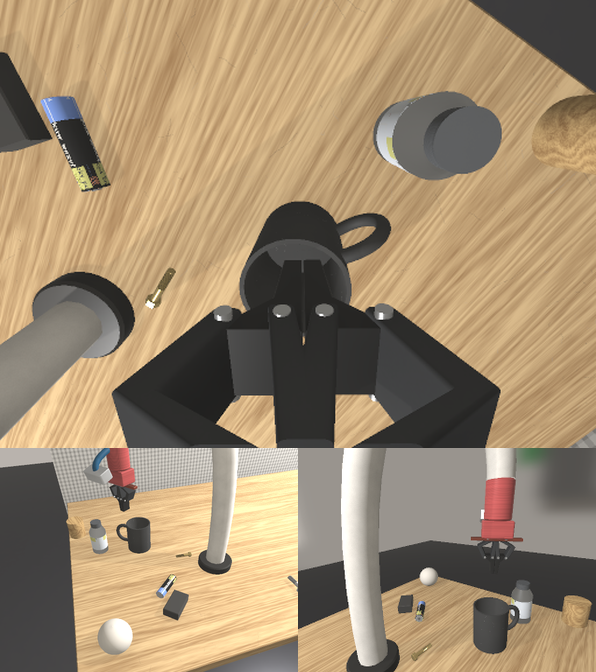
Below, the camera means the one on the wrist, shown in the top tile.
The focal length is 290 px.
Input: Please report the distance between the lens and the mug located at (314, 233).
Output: Depth: 18.0 cm.
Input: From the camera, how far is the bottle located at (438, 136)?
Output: 13.1 cm from the camera.
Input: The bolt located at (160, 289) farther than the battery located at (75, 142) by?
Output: Roughly 5.1 cm farther from the camera.
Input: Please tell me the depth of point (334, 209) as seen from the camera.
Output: Depth: 24.6 cm.
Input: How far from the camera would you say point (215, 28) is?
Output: Close to 20.6 cm.
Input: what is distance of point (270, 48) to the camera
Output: 20.8 cm, roughly.
